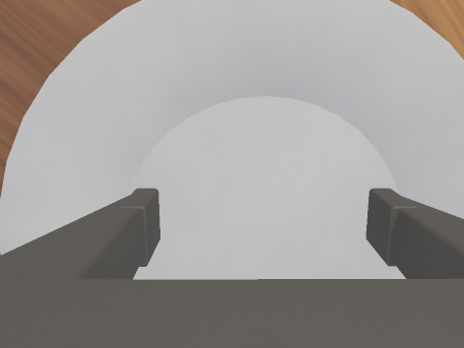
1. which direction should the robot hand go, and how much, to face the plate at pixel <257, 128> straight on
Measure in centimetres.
That's 0.1 cm to the left and 2.8 cm up.
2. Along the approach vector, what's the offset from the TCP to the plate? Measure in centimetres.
3.9 cm forward.
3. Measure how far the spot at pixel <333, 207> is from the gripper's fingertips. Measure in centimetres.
Approximately 5.5 cm.
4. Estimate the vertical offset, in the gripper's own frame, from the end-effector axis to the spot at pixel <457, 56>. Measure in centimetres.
It's 6.0 cm up.
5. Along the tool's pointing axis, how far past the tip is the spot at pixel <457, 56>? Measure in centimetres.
Approx. 3.2 cm.
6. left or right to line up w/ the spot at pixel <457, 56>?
Right, no doubt.
